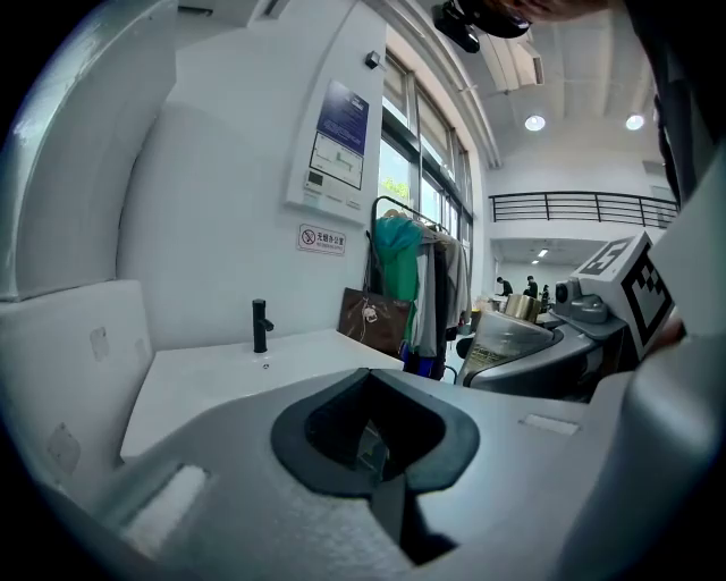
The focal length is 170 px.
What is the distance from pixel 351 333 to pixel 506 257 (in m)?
5.640

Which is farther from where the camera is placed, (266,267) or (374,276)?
(374,276)

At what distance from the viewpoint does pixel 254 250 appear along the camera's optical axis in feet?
1.797

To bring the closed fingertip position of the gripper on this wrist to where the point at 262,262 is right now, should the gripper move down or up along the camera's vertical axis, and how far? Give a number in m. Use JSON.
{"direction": "up", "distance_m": 0.147}

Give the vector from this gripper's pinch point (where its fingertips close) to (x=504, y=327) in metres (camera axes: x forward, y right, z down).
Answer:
(0.003, 0.103, -0.022)

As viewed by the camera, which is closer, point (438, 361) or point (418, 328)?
point (418, 328)

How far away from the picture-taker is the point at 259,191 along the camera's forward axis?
20.64 inches

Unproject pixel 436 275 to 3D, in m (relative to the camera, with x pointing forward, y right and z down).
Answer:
(0.995, 0.434, -0.079)

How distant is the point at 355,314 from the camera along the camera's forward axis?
31.98 inches

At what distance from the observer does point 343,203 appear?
2.427 ft

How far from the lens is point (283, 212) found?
23.78 inches

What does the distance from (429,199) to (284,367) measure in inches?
94.45

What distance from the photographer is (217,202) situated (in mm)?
430

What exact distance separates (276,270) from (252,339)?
10.93 inches

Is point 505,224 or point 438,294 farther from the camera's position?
point 505,224

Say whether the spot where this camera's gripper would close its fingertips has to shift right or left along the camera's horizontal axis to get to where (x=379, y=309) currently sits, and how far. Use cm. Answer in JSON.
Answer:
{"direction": "right", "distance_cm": 6.3}

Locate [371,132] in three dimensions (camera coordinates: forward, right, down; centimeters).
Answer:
(80.2, 3.9, -92.0)

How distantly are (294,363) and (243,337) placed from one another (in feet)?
0.776

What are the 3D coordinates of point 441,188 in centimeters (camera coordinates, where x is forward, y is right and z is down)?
(219.1, 113.2, -146.2)

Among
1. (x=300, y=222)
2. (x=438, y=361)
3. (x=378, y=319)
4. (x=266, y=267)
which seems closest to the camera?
(x=266, y=267)

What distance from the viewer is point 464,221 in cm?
307.4

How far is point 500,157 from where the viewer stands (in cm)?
339.2

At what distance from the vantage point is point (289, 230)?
0.633 metres

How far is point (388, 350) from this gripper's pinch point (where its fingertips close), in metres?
0.763

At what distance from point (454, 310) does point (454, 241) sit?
19.92 inches

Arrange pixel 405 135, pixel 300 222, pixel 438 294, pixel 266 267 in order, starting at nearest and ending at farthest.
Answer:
1. pixel 266 267
2. pixel 300 222
3. pixel 438 294
4. pixel 405 135

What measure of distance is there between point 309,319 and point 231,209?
0.525m
